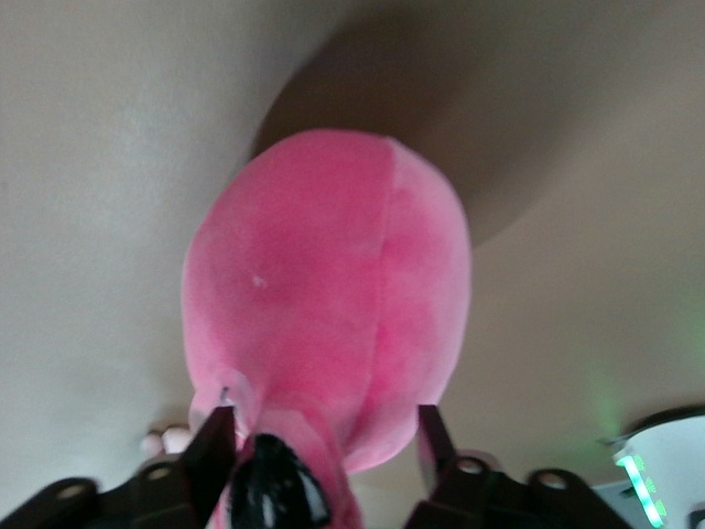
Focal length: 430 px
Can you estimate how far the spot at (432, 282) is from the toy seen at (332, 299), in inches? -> 1.8
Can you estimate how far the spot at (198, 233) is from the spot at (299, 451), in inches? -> 4.1
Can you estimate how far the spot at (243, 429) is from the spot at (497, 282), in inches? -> 8.8
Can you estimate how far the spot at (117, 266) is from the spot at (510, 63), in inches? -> 11.4
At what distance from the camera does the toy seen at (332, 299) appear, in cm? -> 15.2
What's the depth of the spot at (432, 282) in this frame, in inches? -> 6.9
